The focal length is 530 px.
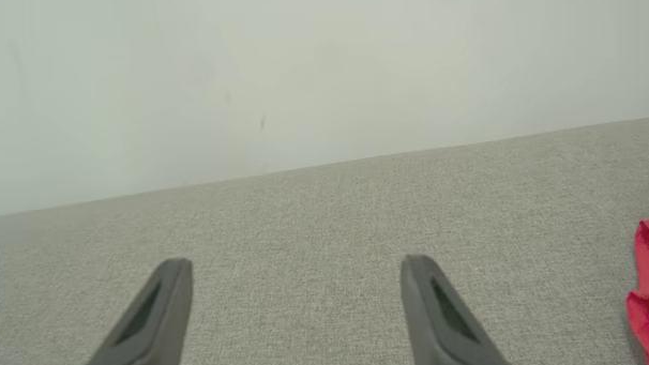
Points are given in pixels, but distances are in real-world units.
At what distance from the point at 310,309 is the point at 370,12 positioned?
39.4 centimetres

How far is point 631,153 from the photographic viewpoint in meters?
0.392

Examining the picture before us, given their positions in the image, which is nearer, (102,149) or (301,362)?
(301,362)

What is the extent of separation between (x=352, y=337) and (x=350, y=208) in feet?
0.444

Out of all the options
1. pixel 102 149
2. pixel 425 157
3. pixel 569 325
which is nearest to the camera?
pixel 569 325

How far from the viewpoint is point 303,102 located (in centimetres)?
62.7

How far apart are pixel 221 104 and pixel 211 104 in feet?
0.038

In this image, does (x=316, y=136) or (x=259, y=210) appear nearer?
(x=259, y=210)

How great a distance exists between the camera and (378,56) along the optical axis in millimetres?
599

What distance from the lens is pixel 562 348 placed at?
22.6cm

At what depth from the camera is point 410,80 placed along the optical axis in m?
0.608

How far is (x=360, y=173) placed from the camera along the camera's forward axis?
0.438 m

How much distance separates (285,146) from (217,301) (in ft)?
1.213

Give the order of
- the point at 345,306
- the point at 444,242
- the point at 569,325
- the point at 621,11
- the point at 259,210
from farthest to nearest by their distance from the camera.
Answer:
the point at 621,11
the point at 259,210
the point at 444,242
the point at 345,306
the point at 569,325

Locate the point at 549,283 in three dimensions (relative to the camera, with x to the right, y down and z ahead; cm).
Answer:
(11.5, 5.1, 26.5)

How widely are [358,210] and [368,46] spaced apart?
28.1 centimetres

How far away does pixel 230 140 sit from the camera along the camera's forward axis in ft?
2.138

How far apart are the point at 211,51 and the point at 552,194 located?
0.409 meters

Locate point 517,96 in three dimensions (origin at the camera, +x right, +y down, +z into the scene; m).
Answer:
(0.213, -0.093, 0.606)

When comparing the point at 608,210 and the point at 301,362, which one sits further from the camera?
the point at 608,210

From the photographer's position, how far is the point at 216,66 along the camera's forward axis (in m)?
0.616

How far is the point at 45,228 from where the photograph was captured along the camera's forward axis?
0.439 metres

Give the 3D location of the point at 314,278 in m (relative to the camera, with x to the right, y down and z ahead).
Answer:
(-0.006, 0.056, 0.303)
